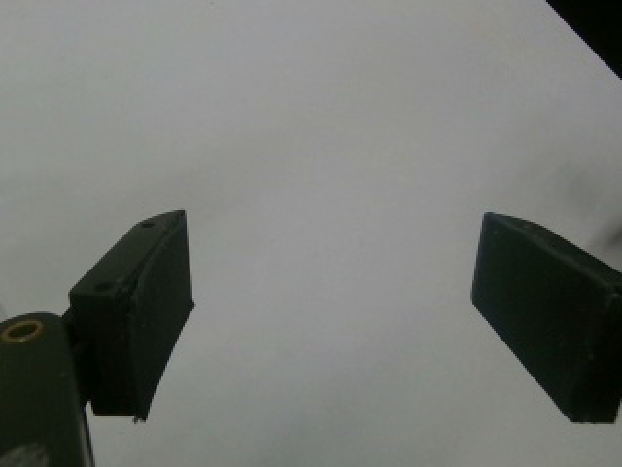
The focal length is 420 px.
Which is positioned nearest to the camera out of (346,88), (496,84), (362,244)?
(362,244)

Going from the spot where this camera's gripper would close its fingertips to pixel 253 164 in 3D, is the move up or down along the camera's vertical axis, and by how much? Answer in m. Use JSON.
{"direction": "up", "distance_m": 0.044}

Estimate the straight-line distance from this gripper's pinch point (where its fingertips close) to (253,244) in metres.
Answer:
0.130

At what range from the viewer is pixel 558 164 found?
1.207 ft

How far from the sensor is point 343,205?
0.269 m

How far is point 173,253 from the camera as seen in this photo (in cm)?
8.7

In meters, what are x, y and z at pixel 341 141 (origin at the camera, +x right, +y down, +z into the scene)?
(0.020, -0.063, 0.289)

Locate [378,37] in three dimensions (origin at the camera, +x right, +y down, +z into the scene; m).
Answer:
(0.054, -0.158, 0.342)

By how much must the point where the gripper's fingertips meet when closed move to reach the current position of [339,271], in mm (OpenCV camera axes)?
(12, 20, 139)

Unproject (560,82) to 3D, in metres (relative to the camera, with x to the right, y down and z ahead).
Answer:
(0.239, -0.144, 0.414)

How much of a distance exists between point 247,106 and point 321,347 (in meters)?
0.157

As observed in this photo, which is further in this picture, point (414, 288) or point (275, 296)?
point (414, 288)

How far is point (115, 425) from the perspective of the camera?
181 mm

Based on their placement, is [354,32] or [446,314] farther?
[354,32]

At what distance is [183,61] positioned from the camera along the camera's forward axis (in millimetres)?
265

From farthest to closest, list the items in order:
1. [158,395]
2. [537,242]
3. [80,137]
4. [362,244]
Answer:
[362,244] → [80,137] → [158,395] → [537,242]

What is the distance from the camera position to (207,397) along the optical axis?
0.198 meters

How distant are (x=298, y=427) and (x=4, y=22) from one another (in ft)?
0.906

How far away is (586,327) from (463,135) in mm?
286

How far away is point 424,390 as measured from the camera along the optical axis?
242 mm

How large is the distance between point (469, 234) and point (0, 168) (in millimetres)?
285

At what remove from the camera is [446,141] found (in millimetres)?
327

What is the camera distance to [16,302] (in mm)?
184

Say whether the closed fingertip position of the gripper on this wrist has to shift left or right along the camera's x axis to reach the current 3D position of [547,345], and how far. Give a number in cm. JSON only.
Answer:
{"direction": "right", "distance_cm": 4.2}

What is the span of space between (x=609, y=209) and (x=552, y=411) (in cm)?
19.3

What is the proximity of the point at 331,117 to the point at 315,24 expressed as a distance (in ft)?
0.280

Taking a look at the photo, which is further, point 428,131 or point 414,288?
point 428,131
